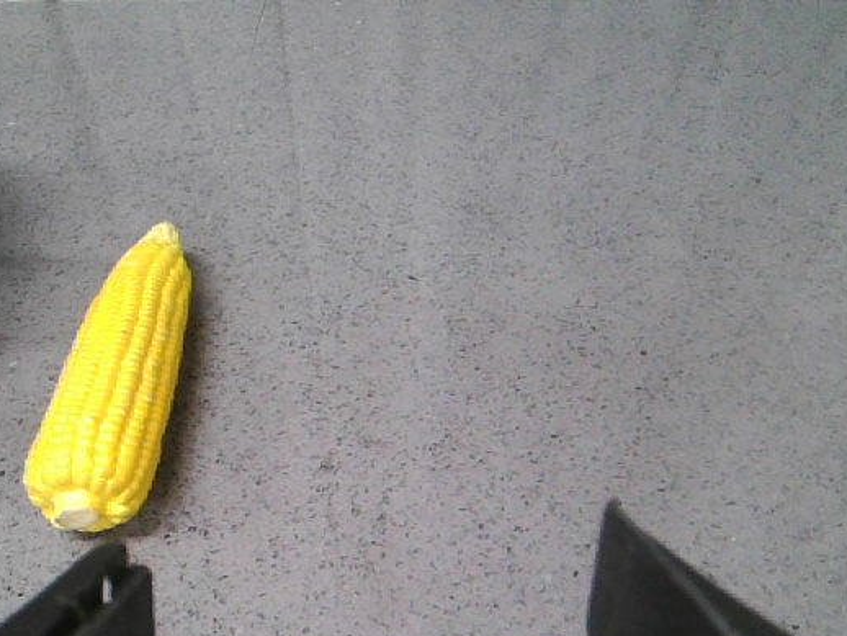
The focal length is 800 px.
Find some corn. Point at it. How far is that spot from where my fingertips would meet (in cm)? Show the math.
Where the fingertips would meet: pixel (372, 594), depth ≈ 11.7 cm
Corn: pixel (92, 458), depth ≈ 31.0 cm
Ahead = object depth - fingertip depth = 31.0 - 11.7 = 19.3 cm
Right of the fingertips ≈ -10.3 cm
Down from the fingertips ≈ 0.1 cm
Straight-line distance = √(ahead² + right² + down²) = √(19.3² + (-10.3)² + 0.1²) = 21.9 cm
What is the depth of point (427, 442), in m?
0.37
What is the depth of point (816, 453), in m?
0.36
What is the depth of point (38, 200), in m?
0.50
